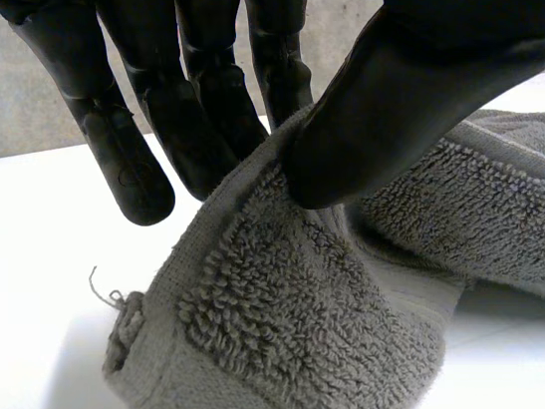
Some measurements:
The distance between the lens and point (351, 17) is 64.9 centimetres.
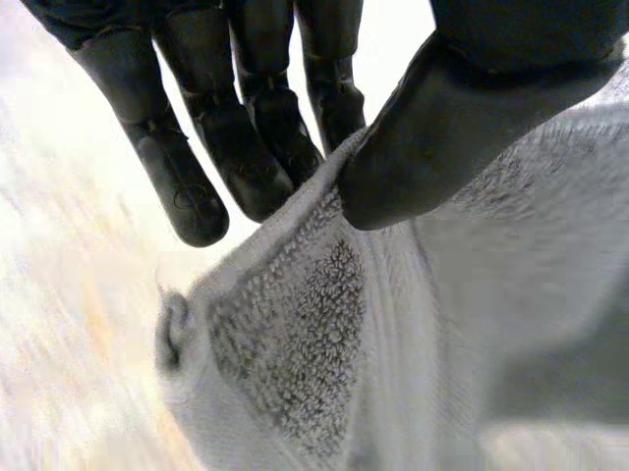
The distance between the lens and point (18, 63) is 59.9 centimetres.
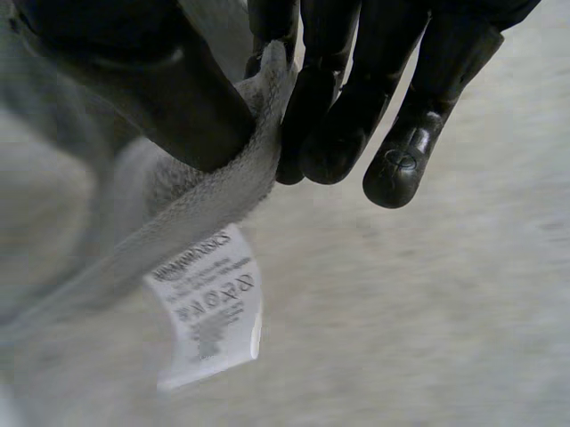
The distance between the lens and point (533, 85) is 33.4 centimetres.
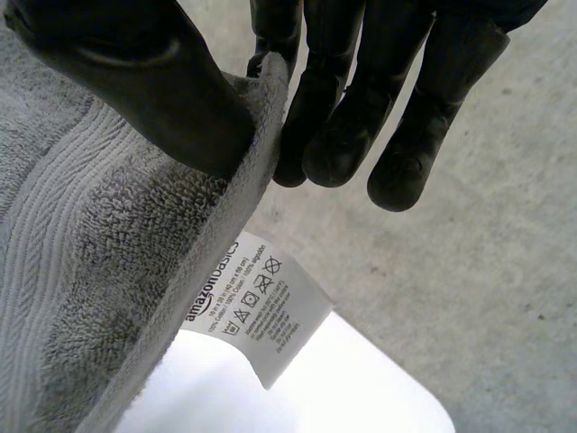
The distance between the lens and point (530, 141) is 50.9 centimetres.
